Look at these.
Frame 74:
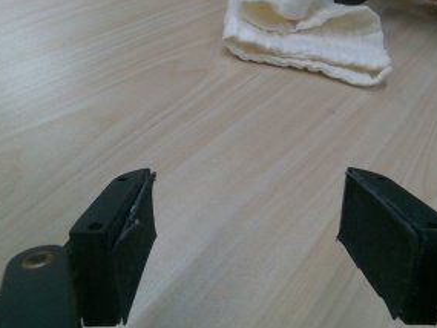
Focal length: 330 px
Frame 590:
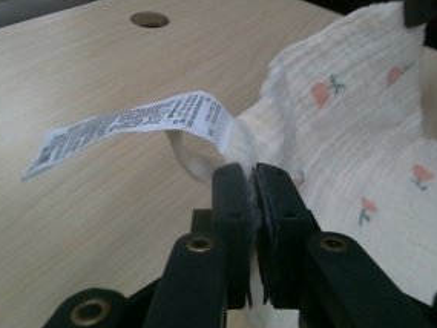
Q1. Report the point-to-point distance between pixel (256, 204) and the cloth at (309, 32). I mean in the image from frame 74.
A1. 17.9 centimetres

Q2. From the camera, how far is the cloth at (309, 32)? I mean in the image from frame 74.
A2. 28.5 centimetres

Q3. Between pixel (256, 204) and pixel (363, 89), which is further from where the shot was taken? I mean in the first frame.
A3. pixel (363, 89)

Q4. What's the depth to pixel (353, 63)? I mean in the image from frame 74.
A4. 26.3 centimetres

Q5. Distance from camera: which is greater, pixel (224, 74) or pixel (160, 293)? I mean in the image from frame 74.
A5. pixel (224, 74)

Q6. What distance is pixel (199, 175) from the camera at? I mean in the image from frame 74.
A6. 18.5 centimetres

